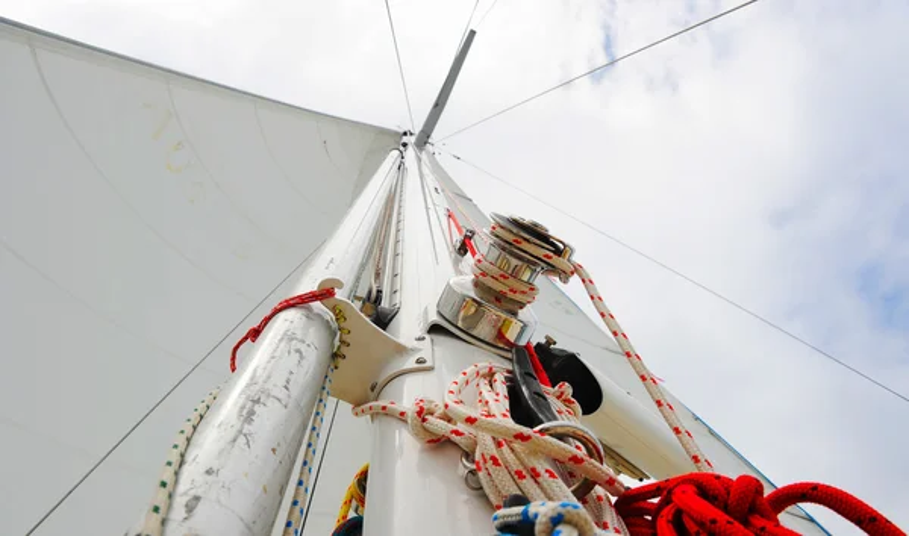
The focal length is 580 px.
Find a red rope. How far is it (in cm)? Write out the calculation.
Pixel: (273, 314)
Edge pixels: (231, 352), (334, 289)
Size in the image = √((334 - 231)² + (352 - 289)²) = 121 px
True size ≈ 13.1 cm
Depth = focal length × true size / size in the image = 580 × 13.1 / 121 = 62.8 cm
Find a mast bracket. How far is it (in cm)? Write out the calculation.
Pixel: (370, 353)
Edge pixels: (318, 285), (394, 377)
Size in the image = √((394 - 318)² + (377 - 285)²) = 119 px
True size ≈ 13.9 cm
Depth = focal length × true size / size in the image = 580 × 13.9 / 119 = 67.7 cm
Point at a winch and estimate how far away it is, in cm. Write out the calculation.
Pixel: (503, 280)
Edge pixels: (467, 335), (541, 226)
Size in the image = √((541 - 467)² + (335 - 226)²) = 132 px
True size ≈ 16.6 cm
Depth = focal length × true size / size in the image = 580 × 16.6 / 132 = 72.9 cm
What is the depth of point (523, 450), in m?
0.455
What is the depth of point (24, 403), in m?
0.926
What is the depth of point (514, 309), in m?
0.756
